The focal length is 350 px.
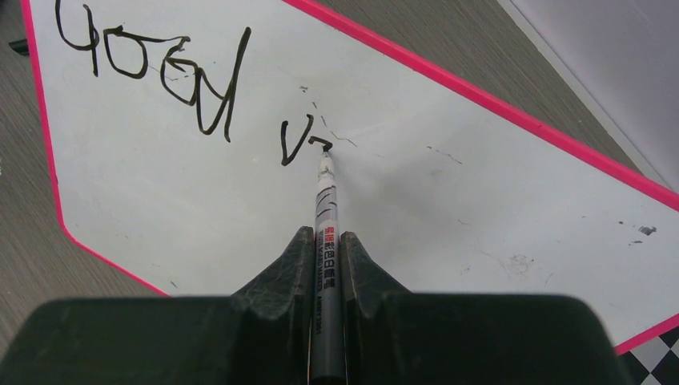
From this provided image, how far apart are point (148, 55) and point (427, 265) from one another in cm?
20.9

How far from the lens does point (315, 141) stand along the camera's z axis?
0.639ft

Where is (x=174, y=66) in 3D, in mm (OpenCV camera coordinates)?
(-94, -75, 200)

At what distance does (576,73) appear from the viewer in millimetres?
439

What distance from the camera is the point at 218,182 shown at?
0.776 feet

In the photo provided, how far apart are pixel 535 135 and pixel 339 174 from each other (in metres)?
0.10

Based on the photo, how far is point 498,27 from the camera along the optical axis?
1.449 ft

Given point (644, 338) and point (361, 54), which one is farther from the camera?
point (644, 338)

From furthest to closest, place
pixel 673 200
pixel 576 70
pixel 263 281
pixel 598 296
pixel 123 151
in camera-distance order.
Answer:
pixel 576 70
pixel 123 151
pixel 598 296
pixel 673 200
pixel 263 281

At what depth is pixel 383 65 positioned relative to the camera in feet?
0.53

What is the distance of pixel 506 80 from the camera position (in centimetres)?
43.0

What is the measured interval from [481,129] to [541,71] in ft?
1.18

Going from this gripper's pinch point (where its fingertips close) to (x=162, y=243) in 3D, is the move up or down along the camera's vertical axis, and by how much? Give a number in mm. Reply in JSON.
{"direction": "down", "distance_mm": 22}

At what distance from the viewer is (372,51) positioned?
0.16 m

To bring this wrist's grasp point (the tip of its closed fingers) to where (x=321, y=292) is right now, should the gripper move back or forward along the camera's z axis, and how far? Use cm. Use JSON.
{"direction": "back", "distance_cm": 4.7}

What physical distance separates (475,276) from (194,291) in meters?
0.25

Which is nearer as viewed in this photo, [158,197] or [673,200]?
[673,200]

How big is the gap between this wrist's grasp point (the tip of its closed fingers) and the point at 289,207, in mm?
82

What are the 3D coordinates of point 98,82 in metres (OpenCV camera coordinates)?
(-0.155, -0.075, 0.224)

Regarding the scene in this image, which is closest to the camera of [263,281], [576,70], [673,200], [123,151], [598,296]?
[263,281]

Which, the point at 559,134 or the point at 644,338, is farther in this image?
the point at 644,338

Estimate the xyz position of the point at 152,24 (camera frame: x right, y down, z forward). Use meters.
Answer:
(-0.101, -0.096, 0.190)

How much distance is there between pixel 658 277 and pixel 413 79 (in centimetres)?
15.7

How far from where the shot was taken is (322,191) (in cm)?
16.2

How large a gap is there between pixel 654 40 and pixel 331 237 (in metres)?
0.45

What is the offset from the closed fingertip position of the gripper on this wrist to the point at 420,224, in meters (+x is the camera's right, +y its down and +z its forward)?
(0.052, -0.002, 0.050)

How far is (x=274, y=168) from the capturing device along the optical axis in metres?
0.21
